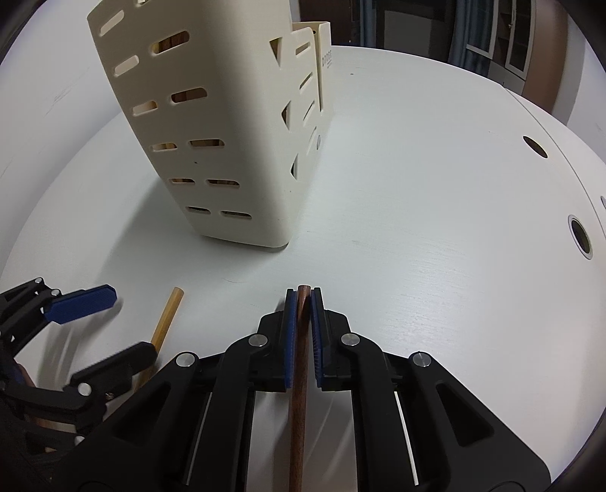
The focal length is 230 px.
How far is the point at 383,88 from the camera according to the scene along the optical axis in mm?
266

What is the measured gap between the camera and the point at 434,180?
0.503 feet

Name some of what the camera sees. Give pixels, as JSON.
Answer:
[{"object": "dark wooden stick", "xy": [299, 397]}]

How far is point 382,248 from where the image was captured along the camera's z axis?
0.125 metres

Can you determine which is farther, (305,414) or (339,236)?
(339,236)

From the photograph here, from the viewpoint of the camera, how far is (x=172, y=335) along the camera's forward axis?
105mm

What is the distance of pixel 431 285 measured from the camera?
110mm

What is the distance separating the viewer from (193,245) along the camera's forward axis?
0.449 feet

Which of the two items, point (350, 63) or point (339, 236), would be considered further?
point (350, 63)

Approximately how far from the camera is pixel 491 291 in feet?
0.334

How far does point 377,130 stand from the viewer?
19.5cm

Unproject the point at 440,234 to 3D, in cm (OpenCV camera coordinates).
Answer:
(8.5, -0.4, 12.7)

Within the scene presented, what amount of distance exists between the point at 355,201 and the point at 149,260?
143 millimetres

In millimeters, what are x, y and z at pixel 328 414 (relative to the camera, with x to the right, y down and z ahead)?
(11, 76, 81)

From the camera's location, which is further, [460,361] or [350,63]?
[350,63]

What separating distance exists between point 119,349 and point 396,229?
7.50 inches

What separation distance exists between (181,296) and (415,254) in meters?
0.135

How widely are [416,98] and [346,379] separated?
0.335 meters
